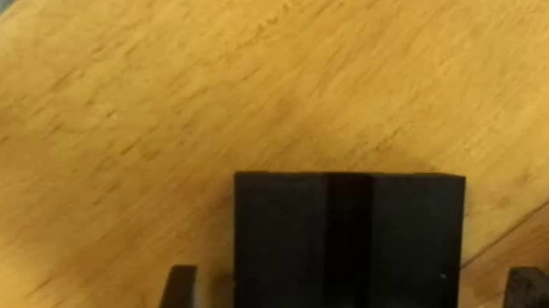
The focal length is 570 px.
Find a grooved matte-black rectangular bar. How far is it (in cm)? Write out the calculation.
Pixel: (348, 237)
Edge pixels: (235, 293), (456, 296)
Span in pixels = √((456 - 235)² + (296 - 293)²) = 221 px
Real span ≈ 6.1 cm
Depth = focal length × real span / span in pixels = 570 × 6.1 / 221 = 15.7 cm
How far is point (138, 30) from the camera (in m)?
0.16
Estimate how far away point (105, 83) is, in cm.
16.6
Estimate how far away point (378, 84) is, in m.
0.17
